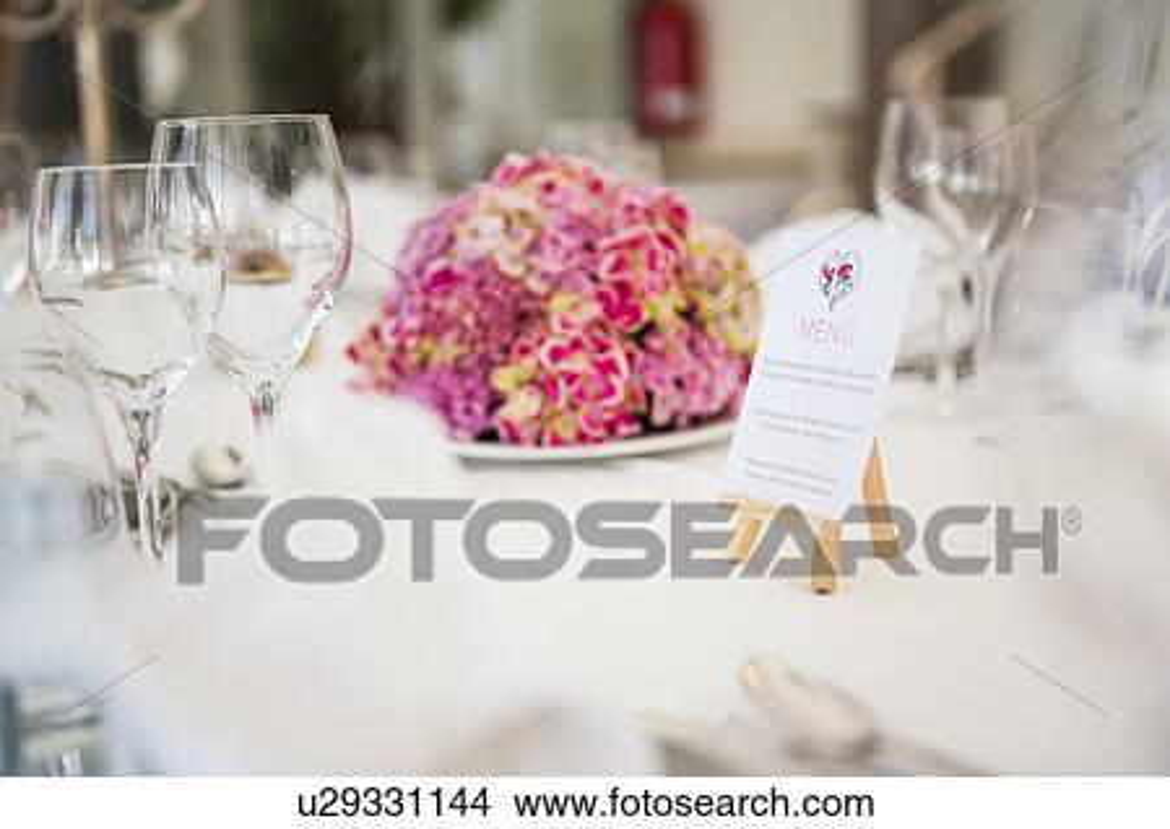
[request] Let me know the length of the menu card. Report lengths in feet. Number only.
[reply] 0.5
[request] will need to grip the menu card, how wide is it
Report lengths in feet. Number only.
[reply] 0.2
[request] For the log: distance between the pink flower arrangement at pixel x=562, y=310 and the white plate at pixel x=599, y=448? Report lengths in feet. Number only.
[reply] 0.3
